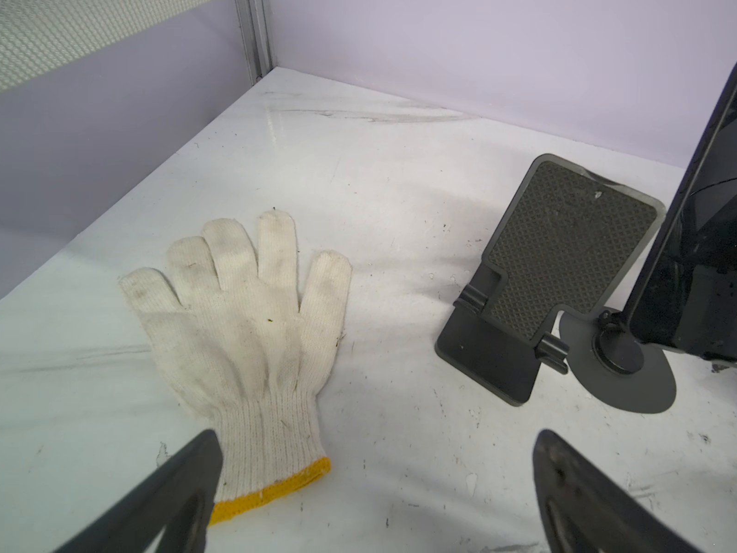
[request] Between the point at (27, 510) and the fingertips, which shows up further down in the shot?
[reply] The point at (27, 510).
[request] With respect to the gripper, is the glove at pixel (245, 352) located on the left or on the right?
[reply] Left.
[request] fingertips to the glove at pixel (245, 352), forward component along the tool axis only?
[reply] About 10.0 cm.
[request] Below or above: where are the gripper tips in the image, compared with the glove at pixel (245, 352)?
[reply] Below.
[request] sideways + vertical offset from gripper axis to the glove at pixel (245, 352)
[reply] Left: 9.1 cm, down: 4.9 cm.
